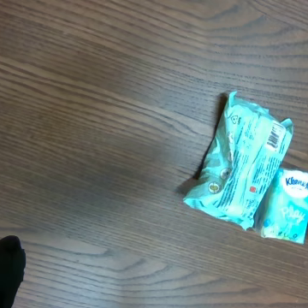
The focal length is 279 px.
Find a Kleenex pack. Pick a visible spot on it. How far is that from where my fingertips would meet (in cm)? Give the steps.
Where the fingertips would meet: at (159, 253), depth: about 9.5 cm
Kleenex pack: at (290, 203), depth: about 26.8 cm
Forward = object depth - fingertip depth = 26.8 - 9.5 = 17.3 cm
Right of the fingertips: about 12.6 cm
Down from the fingertips: about 1.4 cm
Distance = sqrt(forward^2 + right^2 + down^2) = sqrt(17.3^2 + 12.6^2 + 1.4^2) = 21.4 cm
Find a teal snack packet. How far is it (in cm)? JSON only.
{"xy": [239, 162], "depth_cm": 27.3}
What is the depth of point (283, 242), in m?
0.320
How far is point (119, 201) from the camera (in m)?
0.296
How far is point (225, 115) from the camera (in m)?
0.268
